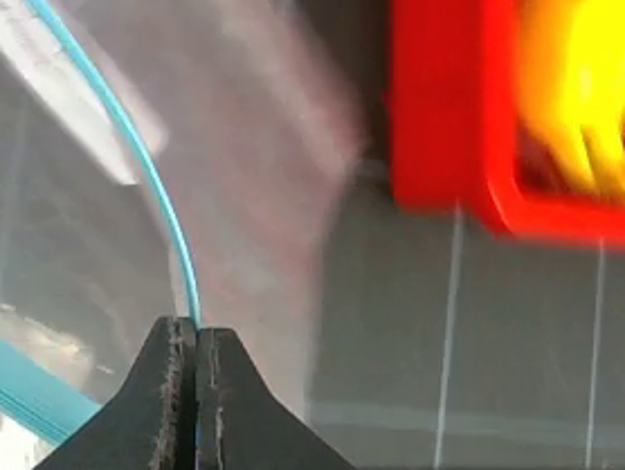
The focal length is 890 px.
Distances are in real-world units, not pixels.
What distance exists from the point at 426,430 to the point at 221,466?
0.334 meters

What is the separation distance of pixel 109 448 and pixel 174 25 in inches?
11.00

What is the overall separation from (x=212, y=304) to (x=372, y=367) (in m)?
0.085

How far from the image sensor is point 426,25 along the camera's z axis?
38.1 centimetres

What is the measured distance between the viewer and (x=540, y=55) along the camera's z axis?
39.2 centimetres

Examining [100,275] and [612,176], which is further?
[612,176]

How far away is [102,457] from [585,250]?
0.425m

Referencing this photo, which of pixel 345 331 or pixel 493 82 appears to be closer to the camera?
pixel 493 82

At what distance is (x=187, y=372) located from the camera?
120mm

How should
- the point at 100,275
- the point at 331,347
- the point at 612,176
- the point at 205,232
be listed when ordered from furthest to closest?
1. the point at 612,176
2. the point at 331,347
3. the point at 205,232
4. the point at 100,275

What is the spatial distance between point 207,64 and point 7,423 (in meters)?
0.159

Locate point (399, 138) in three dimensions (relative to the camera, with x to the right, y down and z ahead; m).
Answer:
(0.037, -0.042, 0.394)

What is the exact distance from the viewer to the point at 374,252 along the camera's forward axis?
0.397m

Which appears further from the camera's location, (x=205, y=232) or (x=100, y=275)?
(x=205, y=232)

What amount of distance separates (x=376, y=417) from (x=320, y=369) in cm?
3.7

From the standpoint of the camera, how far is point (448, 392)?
1.371ft

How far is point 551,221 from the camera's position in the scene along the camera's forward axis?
0.347 meters

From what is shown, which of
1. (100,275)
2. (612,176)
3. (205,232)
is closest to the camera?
(100,275)

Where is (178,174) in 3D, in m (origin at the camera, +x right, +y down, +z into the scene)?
(-0.053, -0.024, 0.343)

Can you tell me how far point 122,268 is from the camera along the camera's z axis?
1.072 ft

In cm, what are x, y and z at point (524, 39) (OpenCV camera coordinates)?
(9.2, -8.6, 39.8)

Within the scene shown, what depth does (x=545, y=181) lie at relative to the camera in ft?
1.385

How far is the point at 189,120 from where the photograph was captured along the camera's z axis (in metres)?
0.348
